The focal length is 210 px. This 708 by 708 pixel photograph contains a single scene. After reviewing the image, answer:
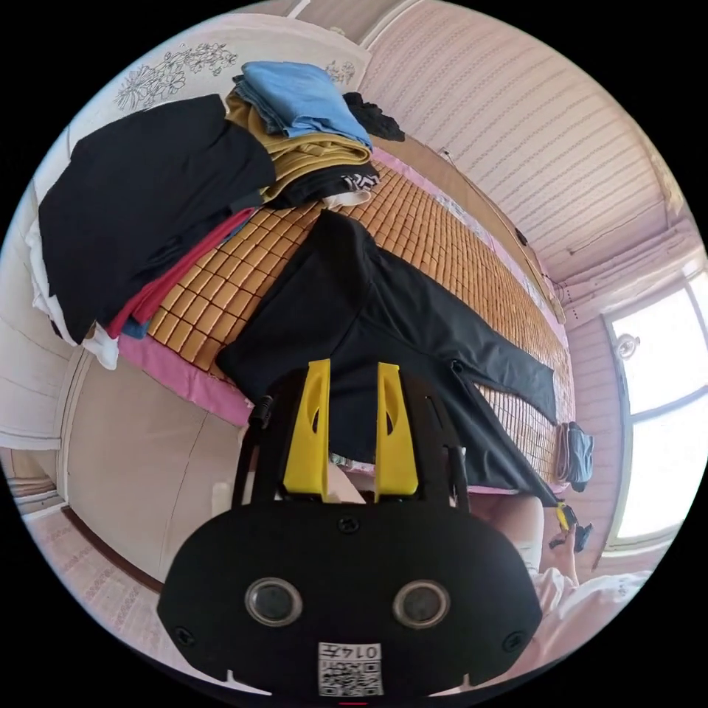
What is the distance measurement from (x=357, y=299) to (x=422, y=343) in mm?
135

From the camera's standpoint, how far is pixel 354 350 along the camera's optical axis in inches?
11.65

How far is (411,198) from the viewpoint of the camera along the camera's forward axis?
0.532 metres

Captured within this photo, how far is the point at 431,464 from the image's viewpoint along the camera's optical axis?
6.6cm

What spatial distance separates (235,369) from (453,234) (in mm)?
730

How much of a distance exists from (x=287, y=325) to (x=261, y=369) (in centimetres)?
6.8

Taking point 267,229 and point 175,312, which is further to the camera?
point 267,229

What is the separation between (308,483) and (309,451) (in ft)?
0.041

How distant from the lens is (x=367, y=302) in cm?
31.8

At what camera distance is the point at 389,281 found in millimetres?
361

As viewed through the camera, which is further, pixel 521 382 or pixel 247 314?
pixel 521 382

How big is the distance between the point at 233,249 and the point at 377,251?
260mm

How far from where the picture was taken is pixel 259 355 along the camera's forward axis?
24.4cm

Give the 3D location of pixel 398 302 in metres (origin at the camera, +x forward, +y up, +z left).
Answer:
(0.355, 0.105, -0.075)

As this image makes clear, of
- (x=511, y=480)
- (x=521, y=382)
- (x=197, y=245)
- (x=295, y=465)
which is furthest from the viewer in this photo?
(x=521, y=382)

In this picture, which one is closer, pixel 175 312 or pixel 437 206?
pixel 175 312

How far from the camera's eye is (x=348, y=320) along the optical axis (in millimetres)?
302

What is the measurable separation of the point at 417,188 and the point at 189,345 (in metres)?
0.837

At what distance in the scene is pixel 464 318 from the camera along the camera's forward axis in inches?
17.43

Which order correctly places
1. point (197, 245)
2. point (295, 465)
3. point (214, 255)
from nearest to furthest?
1. point (295, 465)
2. point (197, 245)
3. point (214, 255)

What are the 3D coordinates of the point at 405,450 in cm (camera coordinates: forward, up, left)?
(7.1, -3.3, -1.8)

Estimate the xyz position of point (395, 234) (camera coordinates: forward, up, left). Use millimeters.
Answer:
(431, 298, -93)

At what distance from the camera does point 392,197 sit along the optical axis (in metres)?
0.487
